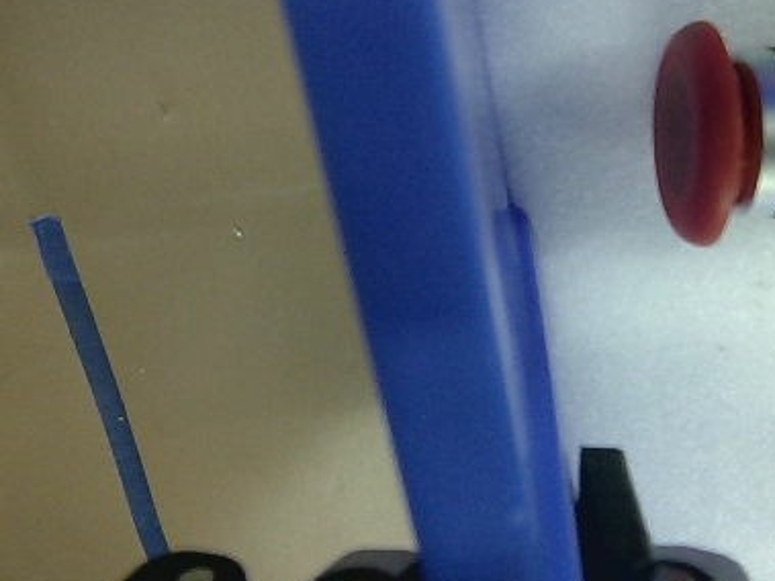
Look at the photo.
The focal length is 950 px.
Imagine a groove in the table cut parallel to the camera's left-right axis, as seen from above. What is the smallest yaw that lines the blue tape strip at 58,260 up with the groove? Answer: 80°
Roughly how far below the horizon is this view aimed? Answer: 61°
